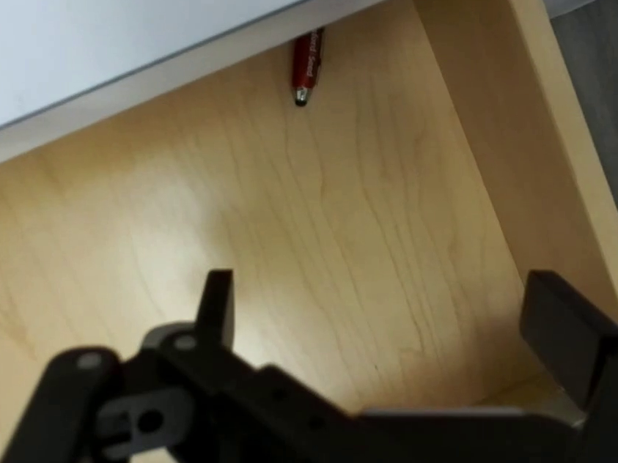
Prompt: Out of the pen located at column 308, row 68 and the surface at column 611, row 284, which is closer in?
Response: The surface at column 611, row 284

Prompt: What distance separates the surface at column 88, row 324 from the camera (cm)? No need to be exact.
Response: 28 centimeters

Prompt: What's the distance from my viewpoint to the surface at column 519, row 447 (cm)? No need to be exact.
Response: 9 centimeters

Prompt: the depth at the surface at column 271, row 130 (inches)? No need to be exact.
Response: 11 inches

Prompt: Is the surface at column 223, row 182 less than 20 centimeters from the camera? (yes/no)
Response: No

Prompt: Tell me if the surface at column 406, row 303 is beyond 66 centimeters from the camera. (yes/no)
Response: No

